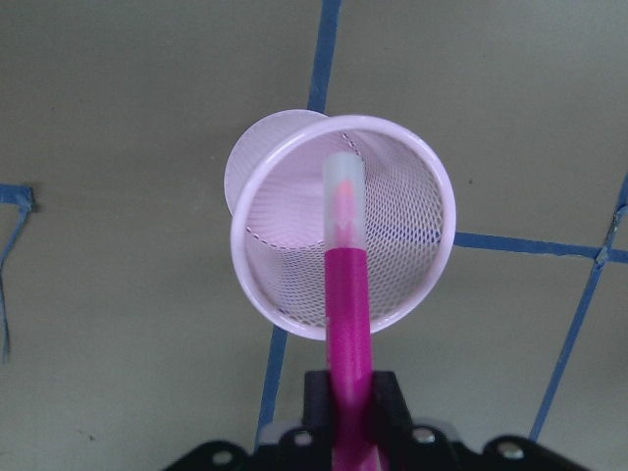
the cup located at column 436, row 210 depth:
0.186 meters.
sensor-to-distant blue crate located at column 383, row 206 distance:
Not in the image.
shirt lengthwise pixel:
Not in view.
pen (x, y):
column 348, row 285
